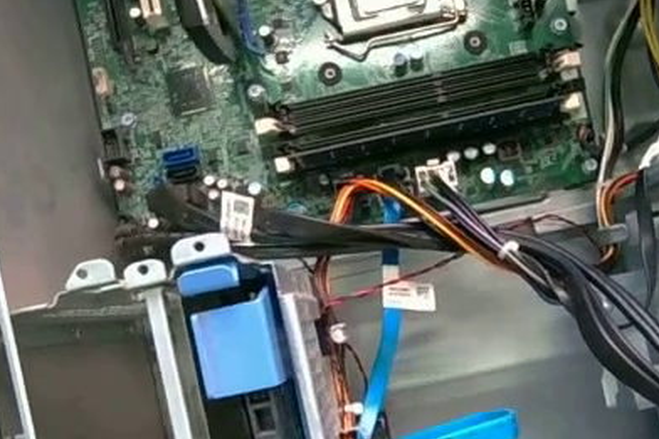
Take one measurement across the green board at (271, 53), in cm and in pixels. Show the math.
Physical size ≈ 24.6 cm
Endpoints: (90, 64), (577, 37)
Size in the image = sqrt((577 - 90)^2 + (64 - 37)^2) = 488 px
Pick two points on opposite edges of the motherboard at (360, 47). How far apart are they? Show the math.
Physical size ≈ 24.6 cm
Endpoints: (91, 63), (578, 35)
Size in the image = sqrt((578 - 91)^2 + (63 - 35)^2) = 488 px
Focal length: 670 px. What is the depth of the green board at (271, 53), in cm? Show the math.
Distance = focal length * physical size / size in the image = 670 * 24.6 / 488 = 33.8 cm
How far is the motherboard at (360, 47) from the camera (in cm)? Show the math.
Distance = focal length * physical size / size in the image = 670 * 24.6 / 488 = 33.8 cm
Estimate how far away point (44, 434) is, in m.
0.24
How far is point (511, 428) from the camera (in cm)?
22.9
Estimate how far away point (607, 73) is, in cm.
32.9
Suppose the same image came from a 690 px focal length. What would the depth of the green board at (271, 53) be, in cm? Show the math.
Distance = focal length * physical size / size in the image = 690 * 24.6 / 488 = 34.8 cm
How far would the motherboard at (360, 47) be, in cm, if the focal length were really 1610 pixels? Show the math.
Distance = focal length * physical size / size in the image = 1610 * 24.6 / 488 = 81.2 cm
